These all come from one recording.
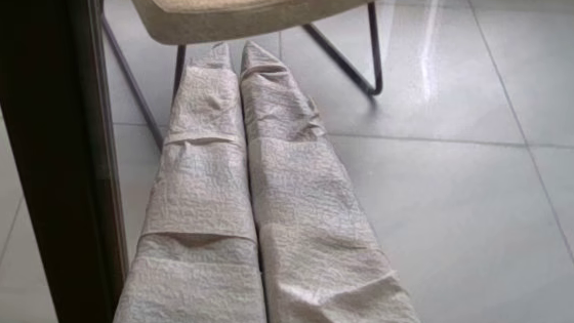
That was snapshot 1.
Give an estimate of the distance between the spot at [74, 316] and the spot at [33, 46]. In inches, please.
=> approx. 18.3 inches
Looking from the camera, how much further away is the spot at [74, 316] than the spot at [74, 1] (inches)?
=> approx. 14.0 inches
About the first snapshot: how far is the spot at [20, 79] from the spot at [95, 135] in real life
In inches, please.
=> approx. 4.0 inches
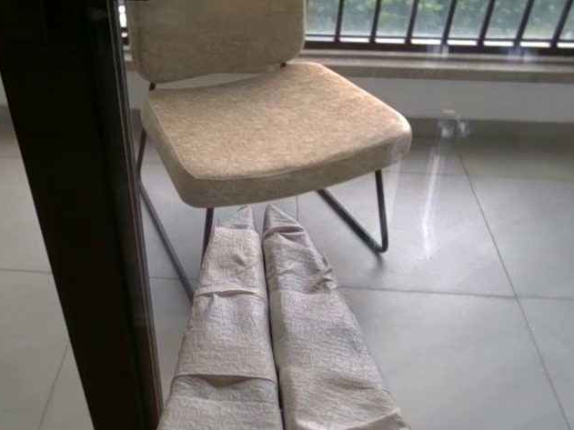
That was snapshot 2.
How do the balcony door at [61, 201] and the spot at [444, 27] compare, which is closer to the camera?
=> the balcony door at [61, 201]
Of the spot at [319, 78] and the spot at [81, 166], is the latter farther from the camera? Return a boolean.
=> false
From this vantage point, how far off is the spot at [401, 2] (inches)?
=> approx. 81.7 inches
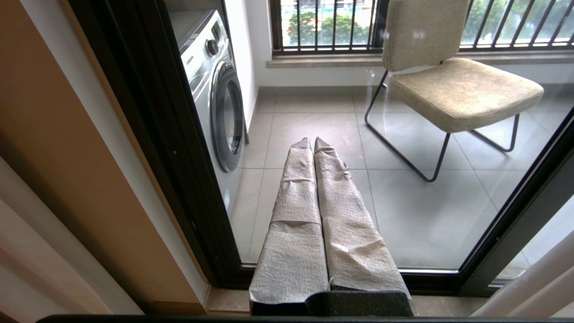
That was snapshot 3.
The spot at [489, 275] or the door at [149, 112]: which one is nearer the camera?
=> the door at [149, 112]
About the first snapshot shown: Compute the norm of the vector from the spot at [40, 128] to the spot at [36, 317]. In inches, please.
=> approx. 29.2 inches
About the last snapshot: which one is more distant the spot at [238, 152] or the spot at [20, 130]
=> the spot at [238, 152]
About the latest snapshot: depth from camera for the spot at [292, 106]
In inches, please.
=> approx. 81.5 inches
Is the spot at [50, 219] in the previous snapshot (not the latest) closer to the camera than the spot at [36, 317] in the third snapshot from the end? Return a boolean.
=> true
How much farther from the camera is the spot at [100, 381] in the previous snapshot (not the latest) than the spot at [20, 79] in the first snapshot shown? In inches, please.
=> 6.4 inches
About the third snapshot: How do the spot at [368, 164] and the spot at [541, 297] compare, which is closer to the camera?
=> the spot at [541, 297]
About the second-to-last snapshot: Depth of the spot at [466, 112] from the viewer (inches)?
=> approx. 86.4 inches
